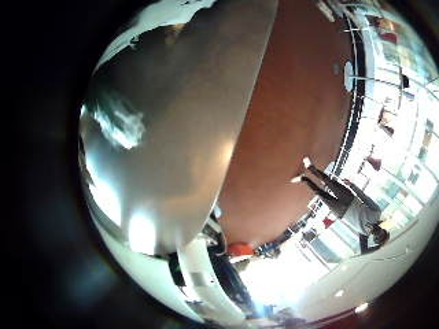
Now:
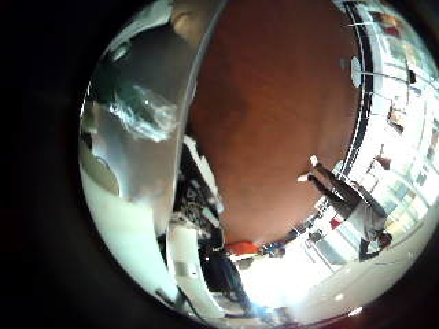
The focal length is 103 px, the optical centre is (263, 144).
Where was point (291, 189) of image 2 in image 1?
[285, 191]
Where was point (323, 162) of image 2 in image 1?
[315, 163]
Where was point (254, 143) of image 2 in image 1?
[250, 146]
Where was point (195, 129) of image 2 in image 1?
hidden
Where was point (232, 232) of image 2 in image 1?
[228, 234]
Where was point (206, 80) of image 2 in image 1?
hidden
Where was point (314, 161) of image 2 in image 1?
[307, 162]
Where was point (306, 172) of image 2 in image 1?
[299, 173]
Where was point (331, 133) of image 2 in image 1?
[323, 136]
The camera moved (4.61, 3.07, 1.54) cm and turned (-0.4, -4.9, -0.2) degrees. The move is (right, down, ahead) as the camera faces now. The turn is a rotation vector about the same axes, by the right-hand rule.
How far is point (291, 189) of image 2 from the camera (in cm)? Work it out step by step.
In image 1: (285, 191)
Lens distortion: small
With the camera's turn undone = (285, 191) rotated by (0.4, 4.9, 0.2) degrees = (294, 191)
Shift in x = 294 - 291 = 3 px, too small to triangulate
Estimated depth ~ 174.3 cm
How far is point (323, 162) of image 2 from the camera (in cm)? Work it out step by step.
In image 1: (315, 163)
Lens distortion: too large to triangulate
Estimated depth ~ 181.7 cm
